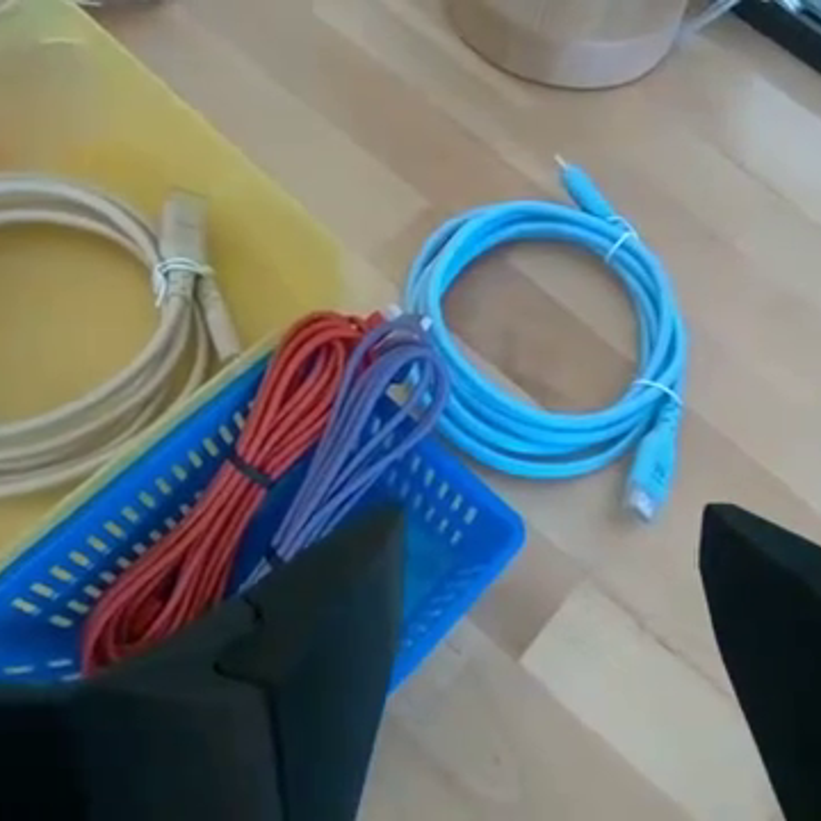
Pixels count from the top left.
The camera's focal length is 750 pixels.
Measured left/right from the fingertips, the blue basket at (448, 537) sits 0.029 metres to the left.
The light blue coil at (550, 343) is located 0.250 metres from the end effector's fingertips.
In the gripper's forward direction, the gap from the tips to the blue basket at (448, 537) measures 0.167 metres.
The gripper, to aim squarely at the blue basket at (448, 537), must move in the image down.
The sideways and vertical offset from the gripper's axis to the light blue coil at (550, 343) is 0.017 metres to the right and 0.039 metres down.
